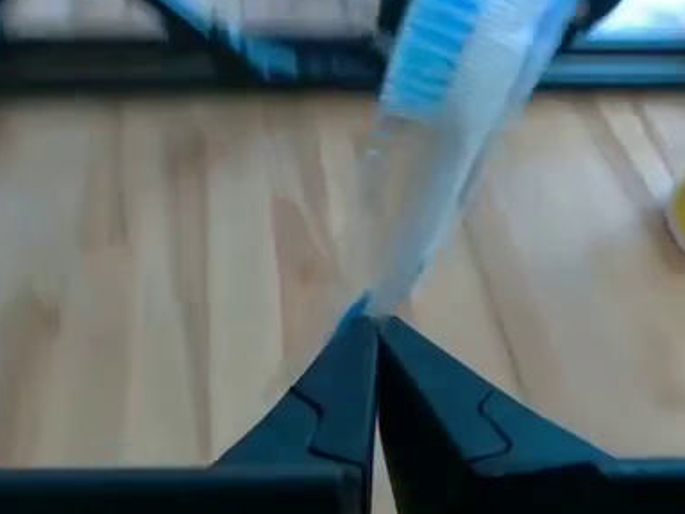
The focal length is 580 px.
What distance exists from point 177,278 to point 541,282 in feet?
0.79

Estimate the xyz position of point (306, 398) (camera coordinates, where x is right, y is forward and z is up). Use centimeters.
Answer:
(-0.4, 7.3, -1.8)

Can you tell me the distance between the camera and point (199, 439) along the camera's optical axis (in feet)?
1.02

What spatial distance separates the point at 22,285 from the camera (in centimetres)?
34.7

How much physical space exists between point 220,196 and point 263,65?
0.13 m

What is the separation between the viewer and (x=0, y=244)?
36.1 cm

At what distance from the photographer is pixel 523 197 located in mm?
439

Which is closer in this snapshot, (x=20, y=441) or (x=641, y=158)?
(x=20, y=441)

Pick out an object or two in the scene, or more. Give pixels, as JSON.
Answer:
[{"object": "wrapped toothbrush", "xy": [467, 101]}]

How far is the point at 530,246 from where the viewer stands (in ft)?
1.36

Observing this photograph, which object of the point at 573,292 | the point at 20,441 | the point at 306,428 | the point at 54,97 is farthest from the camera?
the point at 54,97

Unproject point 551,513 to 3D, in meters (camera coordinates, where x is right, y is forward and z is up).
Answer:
(0.016, 0.046, -0.020)

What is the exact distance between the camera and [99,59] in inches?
17.63

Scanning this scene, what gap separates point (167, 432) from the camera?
310 mm

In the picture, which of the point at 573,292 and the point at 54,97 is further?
the point at 54,97

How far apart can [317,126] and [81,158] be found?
0.577 ft

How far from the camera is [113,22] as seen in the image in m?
0.47

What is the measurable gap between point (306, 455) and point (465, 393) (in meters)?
0.03
